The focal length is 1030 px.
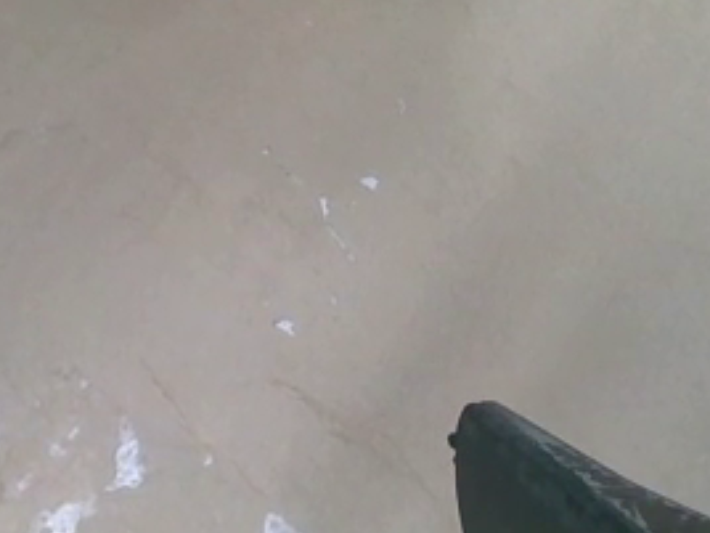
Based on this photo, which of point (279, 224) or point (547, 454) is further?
point (279, 224)

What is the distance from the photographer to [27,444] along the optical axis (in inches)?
16.94

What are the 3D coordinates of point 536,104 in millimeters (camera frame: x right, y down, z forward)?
(75, -68, 450)

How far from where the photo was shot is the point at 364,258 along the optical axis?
439 mm

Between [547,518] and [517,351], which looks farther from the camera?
[517,351]

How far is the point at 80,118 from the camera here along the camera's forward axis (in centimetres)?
46.7

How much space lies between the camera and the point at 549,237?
43.6 cm

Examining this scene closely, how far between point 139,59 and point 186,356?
0.143m

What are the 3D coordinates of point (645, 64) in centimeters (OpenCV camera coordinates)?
(11.9, -8.4, 45.1)

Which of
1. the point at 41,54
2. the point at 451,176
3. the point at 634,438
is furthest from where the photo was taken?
the point at 41,54

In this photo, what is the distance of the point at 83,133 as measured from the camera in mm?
465

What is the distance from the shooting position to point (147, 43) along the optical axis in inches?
18.67

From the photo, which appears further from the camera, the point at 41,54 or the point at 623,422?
the point at 41,54

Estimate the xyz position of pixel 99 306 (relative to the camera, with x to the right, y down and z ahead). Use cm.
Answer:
(-11.3, 1.7, 44.3)

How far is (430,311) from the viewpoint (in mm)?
432

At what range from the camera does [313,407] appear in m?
0.425

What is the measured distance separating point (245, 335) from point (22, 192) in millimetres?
126

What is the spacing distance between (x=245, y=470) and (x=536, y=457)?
1.019ft

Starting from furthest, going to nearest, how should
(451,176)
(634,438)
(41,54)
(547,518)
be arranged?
(41,54), (451,176), (634,438), (547,518)

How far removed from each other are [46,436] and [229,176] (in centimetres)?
13.8

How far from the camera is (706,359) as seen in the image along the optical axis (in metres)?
0.418

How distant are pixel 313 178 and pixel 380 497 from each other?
13.7cm

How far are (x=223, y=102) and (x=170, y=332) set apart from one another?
0.353 feet
